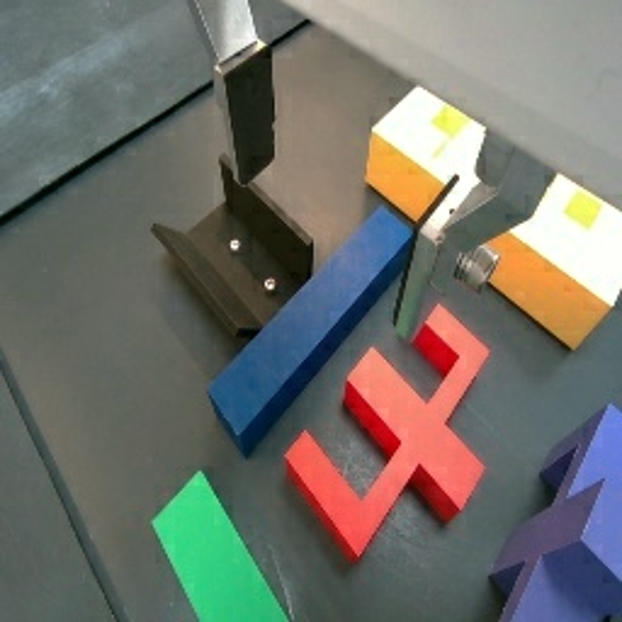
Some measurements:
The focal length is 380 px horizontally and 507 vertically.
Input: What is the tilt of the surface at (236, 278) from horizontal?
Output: 1 deg.
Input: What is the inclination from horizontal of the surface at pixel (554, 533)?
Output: 89 deg.
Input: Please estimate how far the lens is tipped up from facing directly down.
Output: 34 deg.
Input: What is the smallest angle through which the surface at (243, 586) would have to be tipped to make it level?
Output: 1 deg.
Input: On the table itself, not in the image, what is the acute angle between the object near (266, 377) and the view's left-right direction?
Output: 45 deg.
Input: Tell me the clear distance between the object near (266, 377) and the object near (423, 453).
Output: 2.5 cm.
